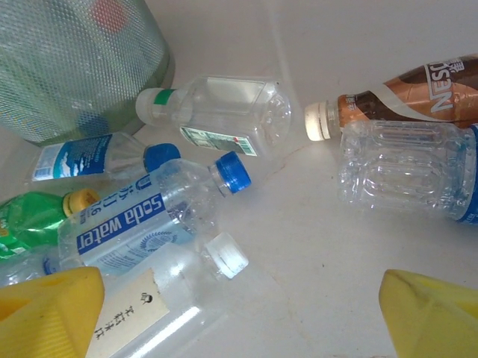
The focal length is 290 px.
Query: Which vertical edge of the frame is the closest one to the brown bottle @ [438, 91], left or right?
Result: right
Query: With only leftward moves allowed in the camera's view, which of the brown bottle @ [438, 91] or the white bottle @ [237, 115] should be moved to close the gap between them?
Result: the brown bottle
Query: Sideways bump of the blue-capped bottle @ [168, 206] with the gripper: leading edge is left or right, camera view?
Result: left
